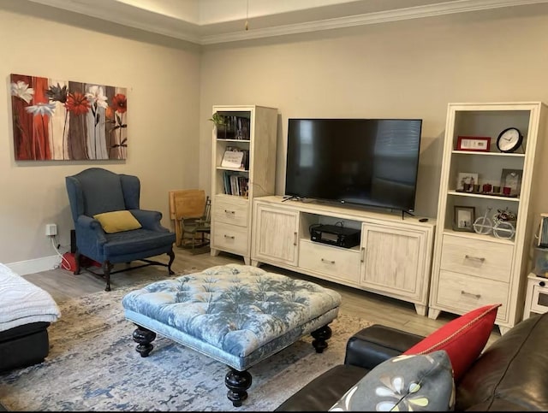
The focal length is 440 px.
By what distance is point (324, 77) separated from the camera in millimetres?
4652

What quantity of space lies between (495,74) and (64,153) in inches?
161

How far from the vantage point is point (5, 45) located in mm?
3984

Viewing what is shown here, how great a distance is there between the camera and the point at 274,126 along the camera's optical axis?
16.4 ft

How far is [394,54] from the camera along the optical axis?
416cm

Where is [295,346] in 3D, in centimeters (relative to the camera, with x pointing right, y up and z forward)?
(15, -97, 304)

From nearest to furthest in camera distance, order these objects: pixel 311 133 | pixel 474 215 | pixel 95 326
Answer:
pixel 95 326 < pixel 474 215 < pixel 311 133

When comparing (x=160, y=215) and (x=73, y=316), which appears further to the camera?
(x=160, y=215)

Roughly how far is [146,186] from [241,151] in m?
1.26

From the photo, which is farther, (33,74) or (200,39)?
(200,39)

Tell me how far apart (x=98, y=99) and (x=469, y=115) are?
367 centimetres

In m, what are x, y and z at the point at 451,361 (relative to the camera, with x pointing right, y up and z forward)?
(0.54, -0.47, 1.33)

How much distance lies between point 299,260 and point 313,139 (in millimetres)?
1227

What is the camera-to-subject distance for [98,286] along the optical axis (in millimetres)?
4027

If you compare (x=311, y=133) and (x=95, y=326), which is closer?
(x=95, y=326)

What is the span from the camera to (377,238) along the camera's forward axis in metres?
3.88

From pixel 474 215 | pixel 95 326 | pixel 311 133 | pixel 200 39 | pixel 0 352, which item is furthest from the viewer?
pixel 200 39

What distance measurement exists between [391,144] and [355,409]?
10.3ft

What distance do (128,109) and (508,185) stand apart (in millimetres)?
3964

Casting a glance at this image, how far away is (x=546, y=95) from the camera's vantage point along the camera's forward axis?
3.45 m

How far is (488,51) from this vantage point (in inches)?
145

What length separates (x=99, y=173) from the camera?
4.59m

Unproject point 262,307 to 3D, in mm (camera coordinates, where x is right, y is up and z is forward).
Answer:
(-68, -597, 2602)
